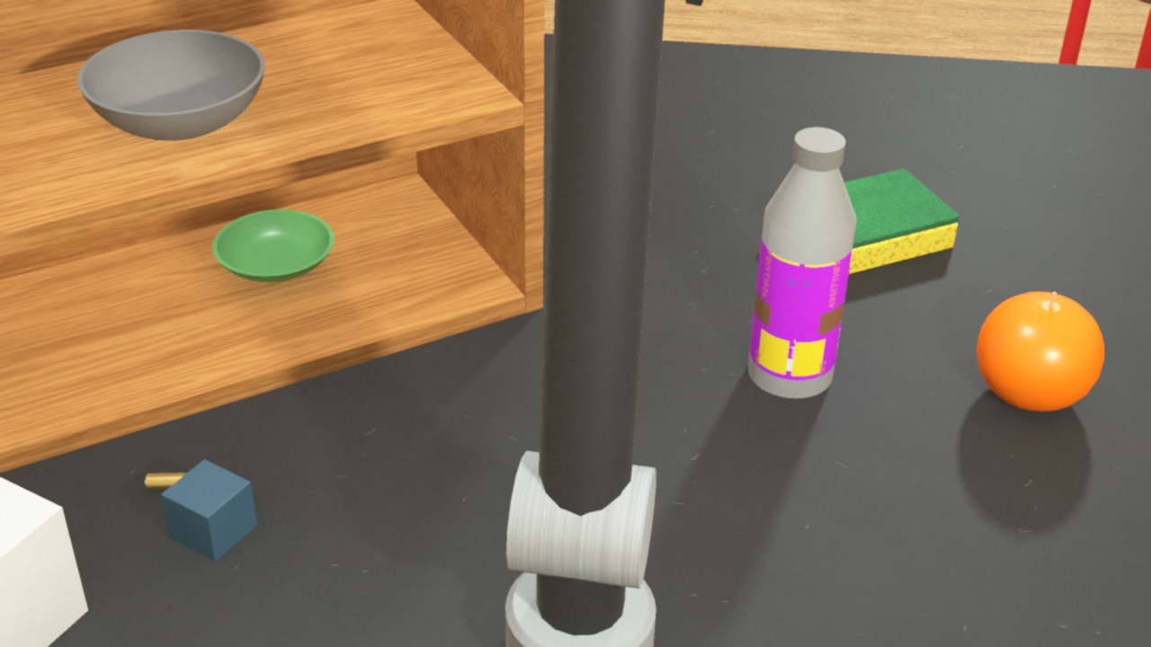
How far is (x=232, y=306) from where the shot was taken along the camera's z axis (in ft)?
3.420

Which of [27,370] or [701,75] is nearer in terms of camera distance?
[27,370]

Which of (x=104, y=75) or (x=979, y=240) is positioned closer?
(x=104, y=75)

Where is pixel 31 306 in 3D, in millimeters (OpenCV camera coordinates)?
(-369, -11, 1039)

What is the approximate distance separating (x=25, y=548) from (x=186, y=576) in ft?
0.351

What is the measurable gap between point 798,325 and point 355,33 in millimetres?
361

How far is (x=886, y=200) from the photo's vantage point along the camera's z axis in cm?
113.7

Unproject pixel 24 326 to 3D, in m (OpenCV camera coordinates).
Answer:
(-0.367, 0.002, 1.021)

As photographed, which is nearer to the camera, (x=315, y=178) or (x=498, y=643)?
(x=498, y=643)

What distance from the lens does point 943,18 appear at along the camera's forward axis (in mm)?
3236

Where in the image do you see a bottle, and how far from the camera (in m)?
[803, 271], 0.936 m

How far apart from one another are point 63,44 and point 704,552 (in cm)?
52.5

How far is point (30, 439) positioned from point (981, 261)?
2.194 feet

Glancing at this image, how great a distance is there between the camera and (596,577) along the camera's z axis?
29.52 inches

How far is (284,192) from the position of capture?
1137 millimetres

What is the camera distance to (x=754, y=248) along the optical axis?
113.4cm

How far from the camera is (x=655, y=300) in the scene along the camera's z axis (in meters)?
1.080

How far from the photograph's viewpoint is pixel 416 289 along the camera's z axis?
106.2 centimetres
